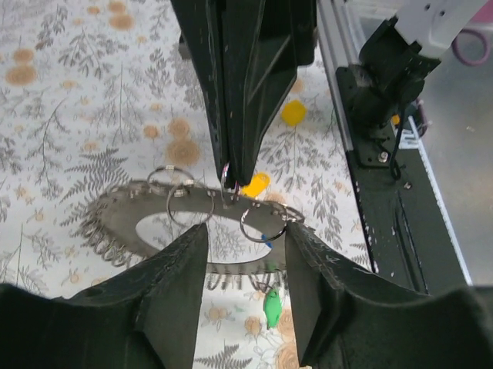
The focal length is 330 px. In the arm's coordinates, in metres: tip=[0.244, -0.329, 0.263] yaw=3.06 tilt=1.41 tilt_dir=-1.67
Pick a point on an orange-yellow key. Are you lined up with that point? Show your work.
Orange-yellow key: pixel (260, 181)
Spot straight below the gripper: (219, 319)
Gap right in the image ≈ 0.047 m
Gap up in the image ≈ 0.176 m
Image right, in the arm's axes = (cos(yaw), sin(yaw)) = (cos(3.06), sin(3.06)) = (-0.997, 0.082)
Image up, in the arm's axes = (-sin(yaw), cos(yaw)) = (-0.082, -0.997)
Move = gap right × image right + gap up × image up = 0.047 × (-0.997, 0.082) + 0.176 × (-0.082, -0.997) = (-0.061, -0.172) m
Goal = tip + move = (0.244, -0.329) + (-0.061, -0.172) = (0.183, -0.501) m
Length of the move = √((-0.061)² + (-0.172)²) = 0.182 m
Lined up (within 0.02 m)? 0.182 ≥ 0.02, so no
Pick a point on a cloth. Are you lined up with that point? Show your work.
Cloth: pixel (63, 108)
Spot straight below the gripper: (219, 319)
Gap right in the image ≈ -0.231 m
Gap up in the image ≈ 0.269 m
Image right, in the arm's axes = (cos(yaw), sin(yaw)) = (cos(3.06), sin(3.06)) = (-0.997, 0.082)
Image up, in the arm's axes = (-sin(yaw), cos(yaw)) = (-0.082, -0.997)
Move = gap right × image right + gap up × image up = -0.231 × (-0.997, 0.082) + 0.269 × (-0.082, -0.997) = (0.208, -0.287) m
Goal = tip + move = (0.244, -0.329) + (0.208, -0.287) = (0.452, -0.616) m
Length of the move = √(0.208² + (-0.287)²) = 0.354 m
Lined up (within 0.02 m)? 0.354 ≥ 0.02, so no
